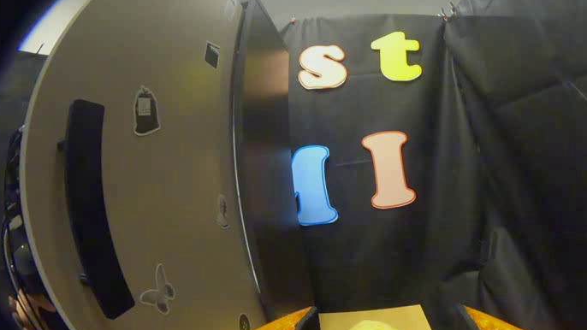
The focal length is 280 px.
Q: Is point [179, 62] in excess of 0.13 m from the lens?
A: yes
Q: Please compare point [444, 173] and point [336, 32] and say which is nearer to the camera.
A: point [444, 173]
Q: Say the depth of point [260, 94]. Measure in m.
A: 0.52 m or so.
